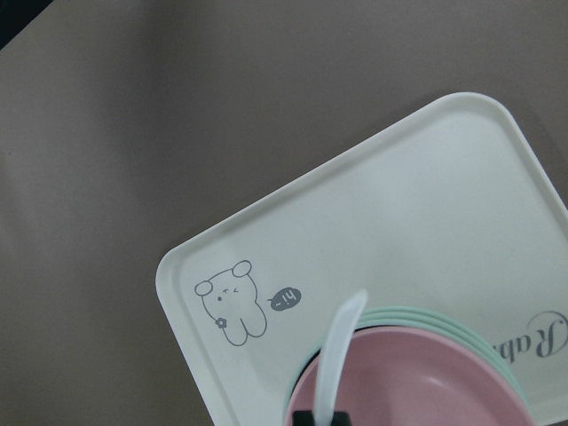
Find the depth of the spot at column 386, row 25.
298 mm
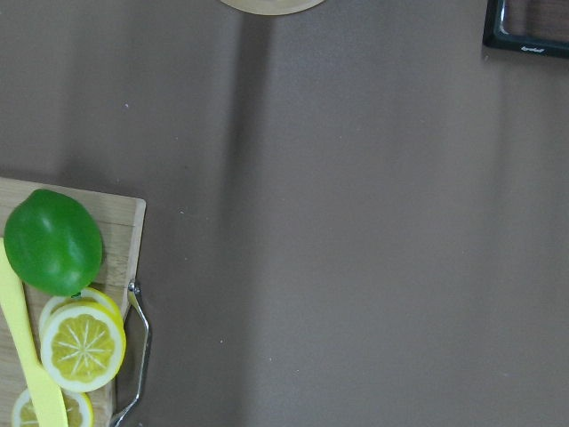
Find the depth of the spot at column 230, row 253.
314 mm
